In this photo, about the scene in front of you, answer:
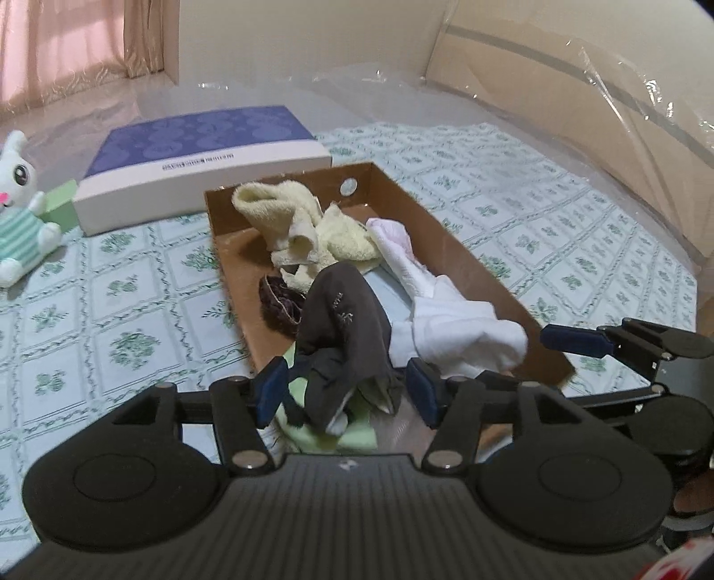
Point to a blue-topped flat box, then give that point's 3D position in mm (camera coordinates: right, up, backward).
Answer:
(201, 147), at (-207, 192, -412)

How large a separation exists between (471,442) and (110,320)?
0.330m

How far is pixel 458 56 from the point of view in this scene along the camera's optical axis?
1285mm

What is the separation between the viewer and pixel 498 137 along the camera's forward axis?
0.863 meters

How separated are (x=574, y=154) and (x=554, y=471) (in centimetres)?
131.9

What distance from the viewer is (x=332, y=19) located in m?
1.040

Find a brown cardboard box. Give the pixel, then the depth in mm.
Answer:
(455, 262), 318 mm

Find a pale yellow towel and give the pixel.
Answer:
[308, 223]

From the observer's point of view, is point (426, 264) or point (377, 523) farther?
point (426, 264)

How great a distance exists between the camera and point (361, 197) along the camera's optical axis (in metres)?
0.434

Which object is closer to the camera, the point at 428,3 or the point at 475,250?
the point at 475,250

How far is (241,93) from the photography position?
0.830m

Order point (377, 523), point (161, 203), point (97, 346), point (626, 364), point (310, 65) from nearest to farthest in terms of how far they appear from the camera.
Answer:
1. point (377, 523)
2. point (626, 364)
3. point (97, 346)
4. point (161, 203)
5. point (310, 65)

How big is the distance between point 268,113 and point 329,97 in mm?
410

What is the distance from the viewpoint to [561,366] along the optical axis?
0.222 m

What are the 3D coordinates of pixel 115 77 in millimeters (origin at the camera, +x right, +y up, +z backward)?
(-1238, 1096, -1186)

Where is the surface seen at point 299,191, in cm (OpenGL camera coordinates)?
(-4.7, 8.8, -31.0)

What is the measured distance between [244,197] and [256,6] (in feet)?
3.603

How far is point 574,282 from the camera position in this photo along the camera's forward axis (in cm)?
39.5

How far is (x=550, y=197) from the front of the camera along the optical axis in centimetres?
60.4

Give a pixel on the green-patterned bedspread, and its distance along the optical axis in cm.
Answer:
[134,312], 27.8 cm

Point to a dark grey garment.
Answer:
[339,321]
